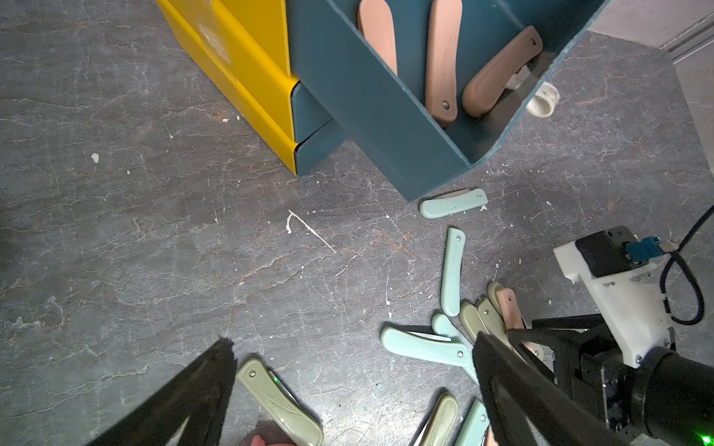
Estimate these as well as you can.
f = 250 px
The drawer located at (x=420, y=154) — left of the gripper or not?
No.
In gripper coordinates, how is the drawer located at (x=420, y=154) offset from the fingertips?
Right by 2.9 cm, then up by 6.0 cm, then forward by 4.9 cm.
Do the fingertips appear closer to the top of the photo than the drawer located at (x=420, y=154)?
No.
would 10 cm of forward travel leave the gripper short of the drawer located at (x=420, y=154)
No.
